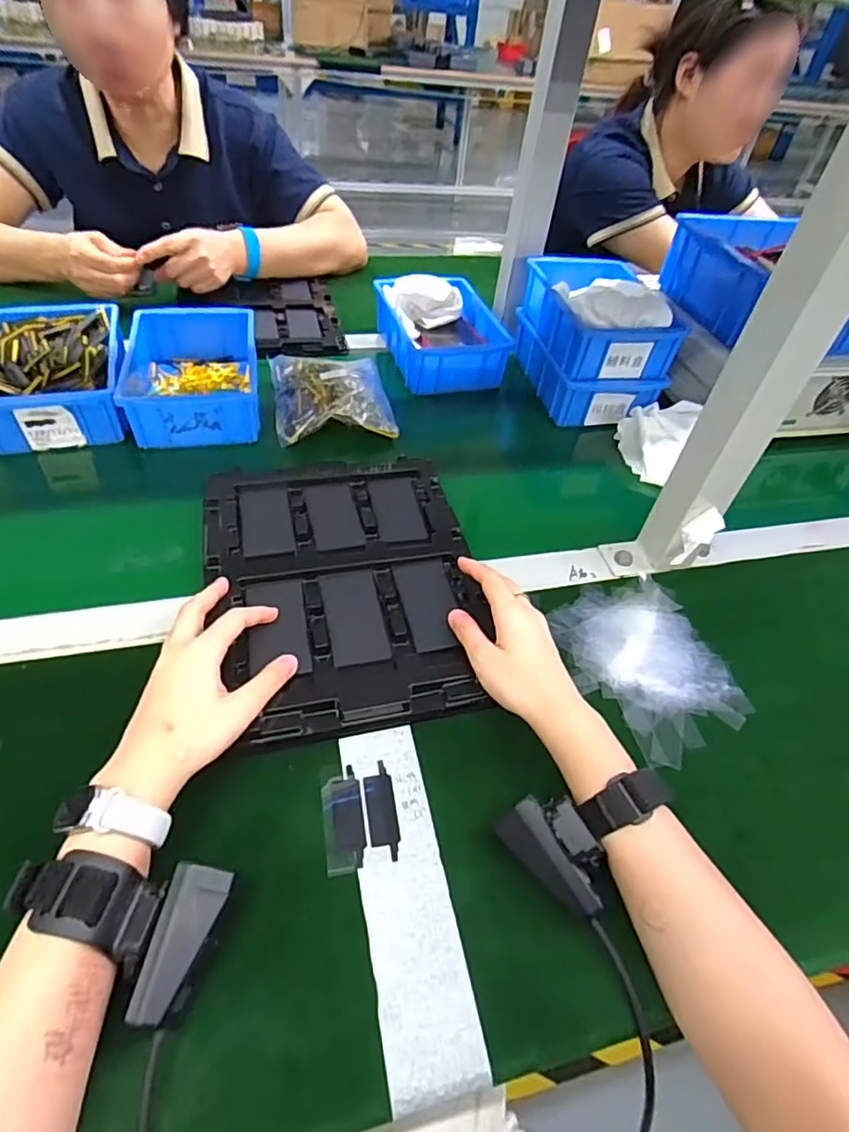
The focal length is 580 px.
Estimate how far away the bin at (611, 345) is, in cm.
73.2
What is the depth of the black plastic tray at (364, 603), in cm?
48.3
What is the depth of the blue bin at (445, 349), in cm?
78.4
